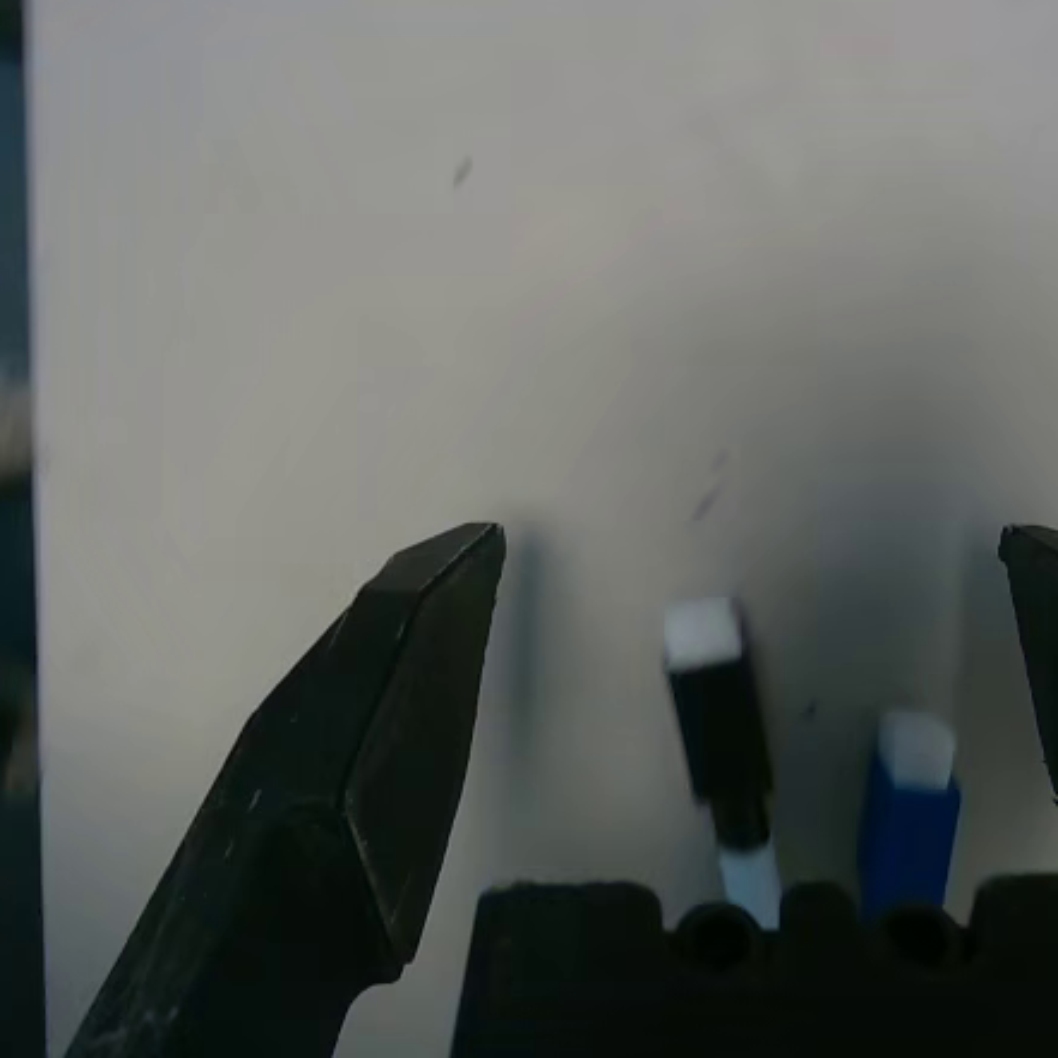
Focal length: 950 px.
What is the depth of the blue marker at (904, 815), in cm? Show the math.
Actual size ≈ 1.5 cm
Endpoints: (862, 809), (957, 823)
Apparent size = sqrt((957 - 862)^2 + (823 - 809)^2) = 96 px
Depth = focal length * actual size / apparent size = 950 * 1.5 / 96 = 14.8 cm
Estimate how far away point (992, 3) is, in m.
0.127
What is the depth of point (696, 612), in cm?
14.6
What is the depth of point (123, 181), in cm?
13.0
